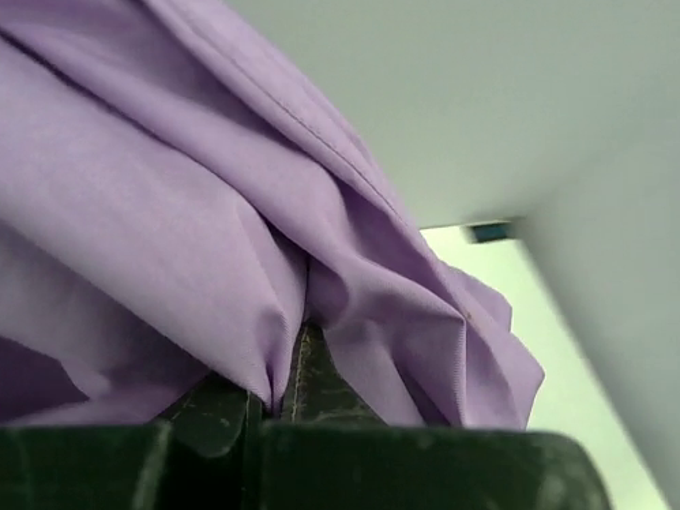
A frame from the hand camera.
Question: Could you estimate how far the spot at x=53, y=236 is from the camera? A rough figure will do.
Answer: 8 cm

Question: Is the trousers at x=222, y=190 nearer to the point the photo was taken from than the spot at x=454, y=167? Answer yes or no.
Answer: yes

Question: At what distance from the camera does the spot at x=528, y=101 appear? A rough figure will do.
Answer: 59 cm

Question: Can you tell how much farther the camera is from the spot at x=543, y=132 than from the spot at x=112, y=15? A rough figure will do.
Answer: 58 cm

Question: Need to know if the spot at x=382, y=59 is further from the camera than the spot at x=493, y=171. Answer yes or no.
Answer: no

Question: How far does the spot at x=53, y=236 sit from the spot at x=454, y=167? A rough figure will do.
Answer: 62 cm

